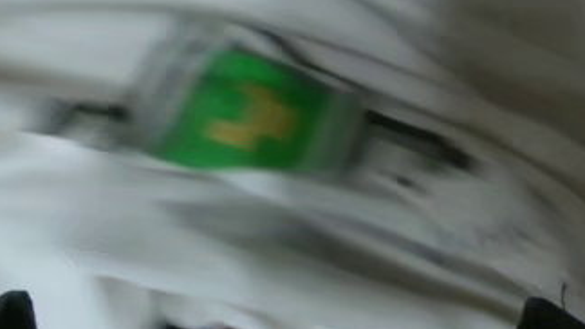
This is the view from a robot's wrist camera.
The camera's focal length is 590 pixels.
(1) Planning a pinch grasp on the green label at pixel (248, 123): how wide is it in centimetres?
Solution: 5
